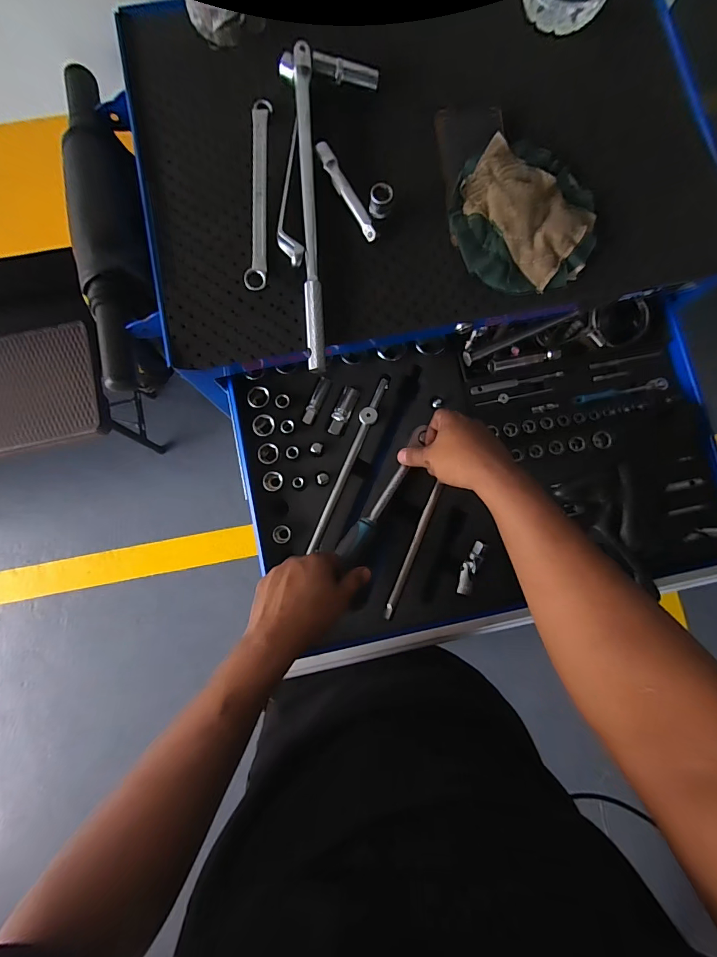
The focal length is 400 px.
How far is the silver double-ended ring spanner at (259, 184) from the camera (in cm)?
44.7
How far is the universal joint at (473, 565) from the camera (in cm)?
49.6
